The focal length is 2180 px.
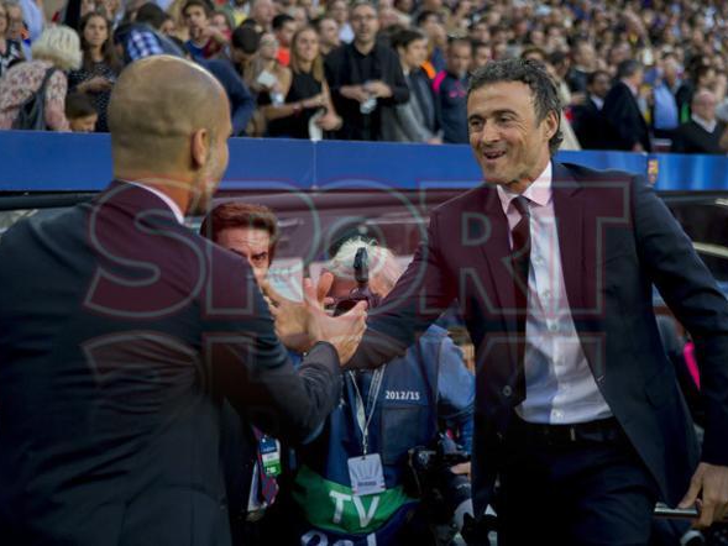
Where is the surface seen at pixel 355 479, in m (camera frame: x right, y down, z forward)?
(-0.03, 0.61, 6.45)

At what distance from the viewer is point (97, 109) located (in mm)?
13091

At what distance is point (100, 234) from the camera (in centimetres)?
409

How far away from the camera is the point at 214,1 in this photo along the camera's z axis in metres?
20.3

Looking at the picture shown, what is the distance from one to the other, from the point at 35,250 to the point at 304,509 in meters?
2.57

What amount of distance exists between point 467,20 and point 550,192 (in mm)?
23517

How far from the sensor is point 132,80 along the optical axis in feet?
13.7

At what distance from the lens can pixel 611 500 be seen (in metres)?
5.48

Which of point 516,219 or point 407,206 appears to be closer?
point 516,219

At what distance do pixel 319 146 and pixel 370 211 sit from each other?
1.21m

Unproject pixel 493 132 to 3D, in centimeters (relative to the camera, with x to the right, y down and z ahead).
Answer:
(34, -37, 576)

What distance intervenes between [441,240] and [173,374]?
208 cm

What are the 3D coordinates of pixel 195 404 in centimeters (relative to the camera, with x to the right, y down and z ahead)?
(-32, 25, 409)

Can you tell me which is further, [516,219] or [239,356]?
[516,219]

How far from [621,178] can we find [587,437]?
673 millimetres

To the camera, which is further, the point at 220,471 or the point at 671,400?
the point at 671,400

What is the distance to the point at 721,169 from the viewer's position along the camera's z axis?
65.5 feet

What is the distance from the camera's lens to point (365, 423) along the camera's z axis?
258 inches

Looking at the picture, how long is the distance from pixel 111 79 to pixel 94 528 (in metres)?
9.75

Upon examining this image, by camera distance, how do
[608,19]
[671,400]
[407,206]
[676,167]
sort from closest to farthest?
1. [671,400]
2. [407,206]
3. [676,167]
4. [608,19]

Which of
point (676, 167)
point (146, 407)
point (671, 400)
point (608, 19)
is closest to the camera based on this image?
point (146, 407)

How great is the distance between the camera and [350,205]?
1308cm

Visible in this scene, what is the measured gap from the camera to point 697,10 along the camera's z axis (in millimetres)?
45510
